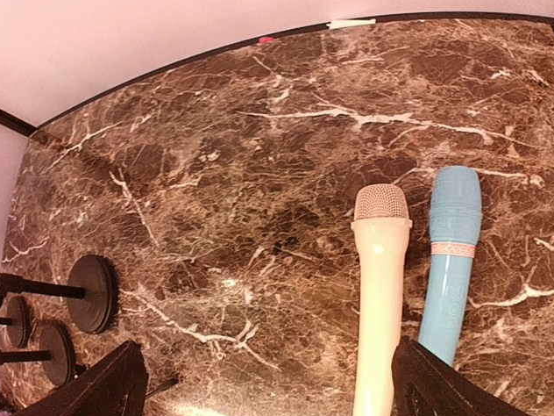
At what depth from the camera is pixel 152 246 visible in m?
0.341

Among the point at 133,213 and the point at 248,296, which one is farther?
the point at 133,213

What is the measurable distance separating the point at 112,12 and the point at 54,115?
421 mm

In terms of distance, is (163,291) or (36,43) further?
(36,43)

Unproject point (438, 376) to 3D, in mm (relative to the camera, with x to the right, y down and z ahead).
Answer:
(46, 48, 68)

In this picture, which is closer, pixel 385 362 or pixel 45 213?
pixel 385 362

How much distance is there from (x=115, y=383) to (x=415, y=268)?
0.235 metres

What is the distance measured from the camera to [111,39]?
0.379 metres

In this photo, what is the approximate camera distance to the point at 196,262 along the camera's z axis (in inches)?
12.35

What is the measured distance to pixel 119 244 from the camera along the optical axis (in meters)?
0.364

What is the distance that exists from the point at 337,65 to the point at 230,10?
172 mm

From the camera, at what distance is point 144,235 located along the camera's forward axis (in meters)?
0.351

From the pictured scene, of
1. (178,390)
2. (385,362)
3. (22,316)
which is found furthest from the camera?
(22,316)

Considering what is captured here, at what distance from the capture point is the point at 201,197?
33.3cm

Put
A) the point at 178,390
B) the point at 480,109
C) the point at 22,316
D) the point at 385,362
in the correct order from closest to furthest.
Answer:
the point at 385,362, the point at 480,109, the point at 178,390, the point at 22,316

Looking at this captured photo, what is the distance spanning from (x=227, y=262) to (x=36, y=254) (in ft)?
1.467

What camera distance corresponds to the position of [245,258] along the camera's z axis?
295 mm

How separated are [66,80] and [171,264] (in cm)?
46.8

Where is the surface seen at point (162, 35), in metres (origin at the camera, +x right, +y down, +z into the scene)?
(-0.173, -0.263, 0.383)

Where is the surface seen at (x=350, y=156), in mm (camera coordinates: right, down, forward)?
(71, -50, 283)

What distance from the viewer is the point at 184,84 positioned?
398 millimetres

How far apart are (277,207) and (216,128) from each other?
133 mm

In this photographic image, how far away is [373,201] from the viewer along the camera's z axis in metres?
0.220
